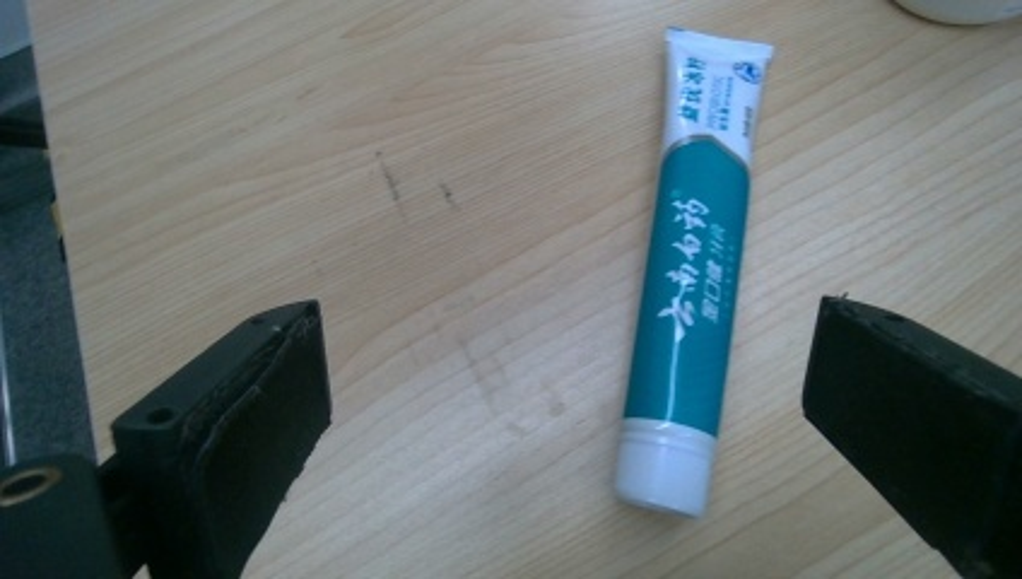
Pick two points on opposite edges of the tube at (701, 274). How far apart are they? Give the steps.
True size ≈ 3.0 cm
Edges: (647, 267), (735, 279)
Size in the image = √((735 − 647)² + (279 − 267)²) = 89 px
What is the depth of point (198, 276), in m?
0.230
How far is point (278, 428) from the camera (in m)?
0.075
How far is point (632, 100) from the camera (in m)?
0.235
